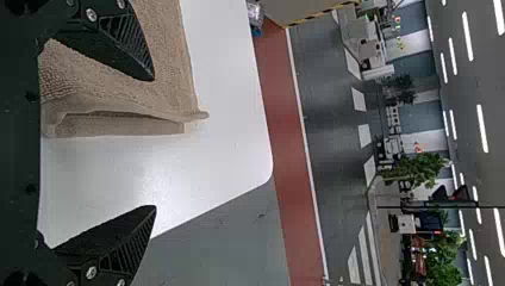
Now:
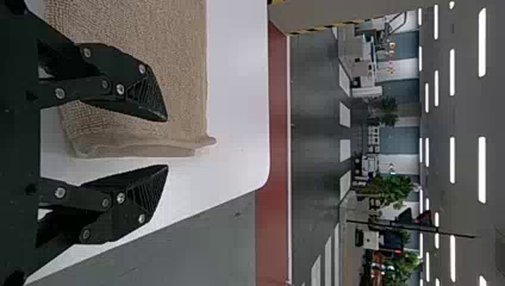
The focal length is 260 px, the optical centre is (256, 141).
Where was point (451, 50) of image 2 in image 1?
[463, 13]
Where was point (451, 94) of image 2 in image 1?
[471, 60]
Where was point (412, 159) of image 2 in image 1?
[438, 134]
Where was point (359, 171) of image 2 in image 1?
[382, 154]
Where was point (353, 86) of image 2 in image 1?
[363, 69]
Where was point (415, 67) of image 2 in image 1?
[426, 38]
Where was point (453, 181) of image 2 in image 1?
[486, 151]
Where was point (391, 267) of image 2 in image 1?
[432, 249]
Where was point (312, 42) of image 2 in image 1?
[313, 31]
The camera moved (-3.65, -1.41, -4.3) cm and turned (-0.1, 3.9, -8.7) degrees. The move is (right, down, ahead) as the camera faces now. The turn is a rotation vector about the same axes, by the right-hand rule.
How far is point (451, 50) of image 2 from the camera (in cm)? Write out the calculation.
In image 1: (463, 13)
Lens distortion: small
Corrected for the turn = (463, 13) rotated by (0.1, -3.9, 8.7) degrees = (451, 49)
Disparity in y = 49 - 50 = -1 px, too small to triangulate
Depth by eye ≈ 717.6 cm
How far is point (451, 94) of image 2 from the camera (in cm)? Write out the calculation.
In image 1: (471, 60)
Lens distortion: small
Corrected for the turn = (471, 60) rotated by (0.1, -3.9, 8.7) degrees = (452, 94)
Disparity in x = 452 - 451 = 1 px, too small to triangulate
Depth by eye ≈ 714.0 cm
